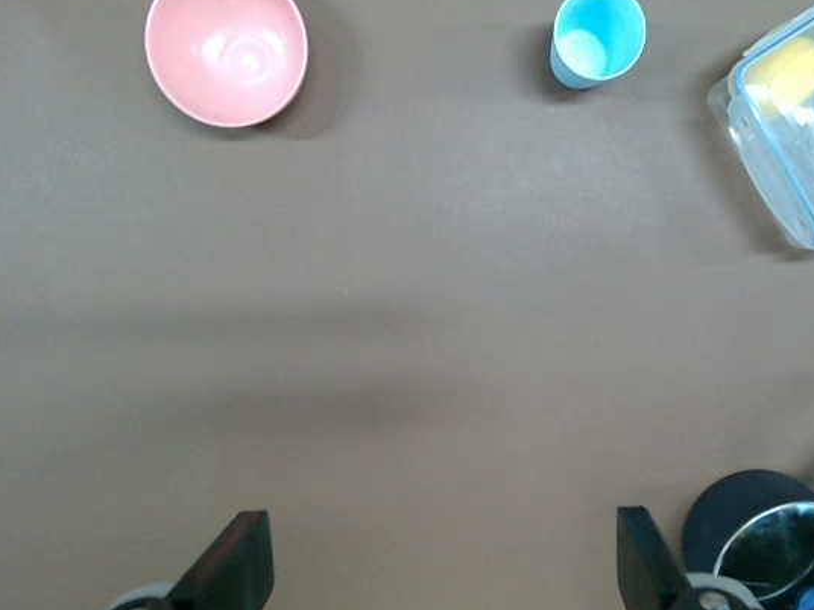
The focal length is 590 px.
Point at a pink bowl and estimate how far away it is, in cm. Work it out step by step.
Position in the image: (227, 47)
Opposite edges: (155, 79), (296, 8)
Size in pixels = √((296 - 155)² + (79 - 8)²) = 158 px
Physical size ≈ 13.3 cm
Distance = focal length · physical size / size in pixels = 590 · 13.3 / 158 = 49.7 cm
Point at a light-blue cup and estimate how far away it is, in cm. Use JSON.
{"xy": [600, 22], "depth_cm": 52.9}
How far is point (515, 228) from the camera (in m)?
0.573
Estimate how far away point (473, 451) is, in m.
0.602
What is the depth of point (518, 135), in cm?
56.1
